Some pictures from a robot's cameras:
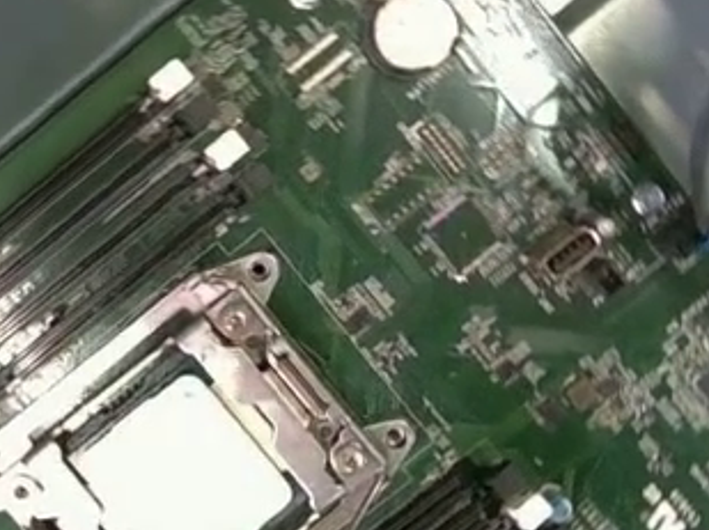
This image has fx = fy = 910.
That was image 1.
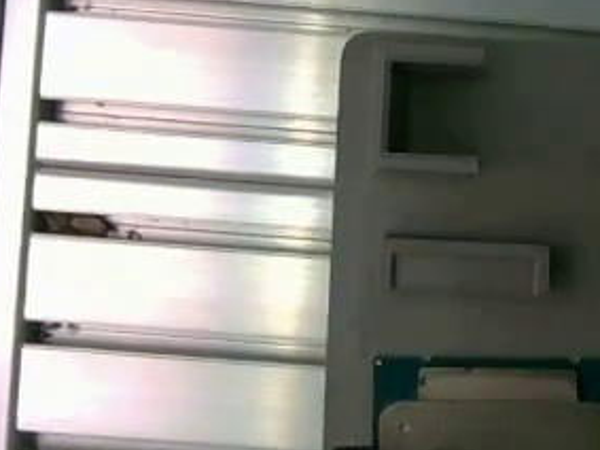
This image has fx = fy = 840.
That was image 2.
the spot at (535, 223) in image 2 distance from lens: 11in
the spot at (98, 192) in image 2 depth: 12in
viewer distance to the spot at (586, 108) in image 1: 10in
